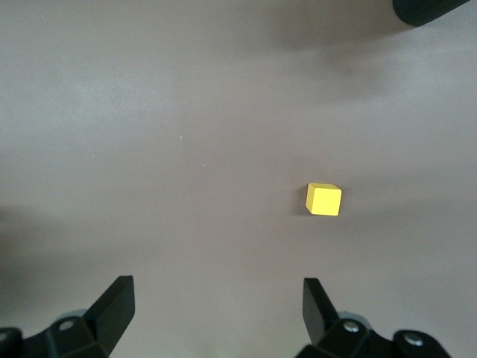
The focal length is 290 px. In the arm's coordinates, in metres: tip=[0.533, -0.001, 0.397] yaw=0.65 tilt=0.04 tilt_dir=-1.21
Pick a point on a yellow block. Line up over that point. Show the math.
Yellow block: at (323, 200)
Where the gripper would land: (235, 178)
Offset right in the picture ≈ 0.160 m
Offset up in the picture ≈ -0.035 m
Picture right, in the arm's axes = (cos(yaw), sin(yaw)) = (cos(0.65), sin(0.65)) = (0.796, 0.605)
Picture up, in the arm's axes = (-sin(yaw), cos(yaw)) = (-0.605, 0.796)
Move = offset right · picture right + offset up · picture up = 0.160 · (0.796, 0.605) + (-0.035) · (-0.605, 0.796) = (0.149, 0.069) m
Goal = tip + move = (0.533, -0.001) + (0.149, 0.069) = (0.682, 0.068) m
Length of the move = √(0.149² + 0.069²) = 0.164 m
Lined up already (within 0.02 m)? 0.164 ≥ 0.02, so no
